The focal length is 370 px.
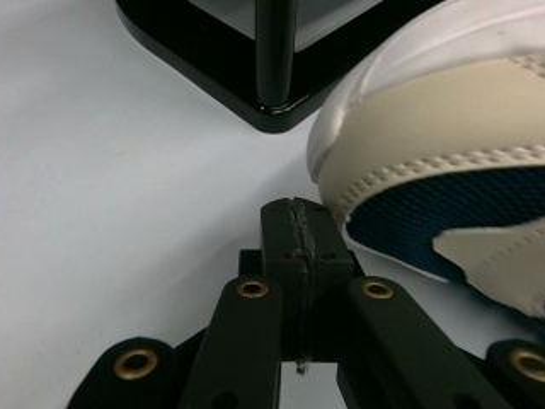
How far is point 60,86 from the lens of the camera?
199mm

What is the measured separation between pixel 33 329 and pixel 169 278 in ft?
0.167

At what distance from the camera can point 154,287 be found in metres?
0.139

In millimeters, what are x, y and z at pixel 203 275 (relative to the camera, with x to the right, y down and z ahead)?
(-27, 28, 143)

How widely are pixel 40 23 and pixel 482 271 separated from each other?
0.925 ft

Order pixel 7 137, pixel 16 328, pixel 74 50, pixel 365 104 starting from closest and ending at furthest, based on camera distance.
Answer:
1. pixel 365 104
2. pixel 16 328
3. pixel 7 137
4. pixel 74 50

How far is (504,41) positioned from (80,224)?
155 mm

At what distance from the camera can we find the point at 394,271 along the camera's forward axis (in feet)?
0.478

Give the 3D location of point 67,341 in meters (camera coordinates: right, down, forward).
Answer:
(-0.073, 0.049, 0.127)

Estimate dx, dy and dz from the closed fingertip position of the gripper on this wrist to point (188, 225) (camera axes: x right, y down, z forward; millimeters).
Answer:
(-42, 3, 42)

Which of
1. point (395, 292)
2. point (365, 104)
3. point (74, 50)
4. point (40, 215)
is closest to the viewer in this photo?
point (395, 292)

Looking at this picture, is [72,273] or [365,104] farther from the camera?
[72,273]

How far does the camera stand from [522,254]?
3.67 inches

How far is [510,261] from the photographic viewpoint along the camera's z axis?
9.7cm

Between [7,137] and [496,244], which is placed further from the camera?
[7,137]

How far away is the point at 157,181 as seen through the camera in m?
0.166

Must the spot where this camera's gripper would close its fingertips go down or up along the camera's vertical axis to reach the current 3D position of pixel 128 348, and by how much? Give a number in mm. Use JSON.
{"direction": "down", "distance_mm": 17}

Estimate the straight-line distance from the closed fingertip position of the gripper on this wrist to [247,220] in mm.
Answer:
47

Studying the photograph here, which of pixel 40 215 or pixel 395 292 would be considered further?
pixel 40 215

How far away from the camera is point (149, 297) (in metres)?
0.137

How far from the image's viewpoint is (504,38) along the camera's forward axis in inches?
2.94

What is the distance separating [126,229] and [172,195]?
0.024 metres

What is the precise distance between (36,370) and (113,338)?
0.087 ft

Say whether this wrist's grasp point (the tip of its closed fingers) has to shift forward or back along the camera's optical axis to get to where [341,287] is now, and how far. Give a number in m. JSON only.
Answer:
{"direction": "back", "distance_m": 0.036}

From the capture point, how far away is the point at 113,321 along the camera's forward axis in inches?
5.19

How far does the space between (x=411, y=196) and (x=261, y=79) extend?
99mm

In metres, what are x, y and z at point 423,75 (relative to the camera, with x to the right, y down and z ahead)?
(0.033, -0.028, 0.082)
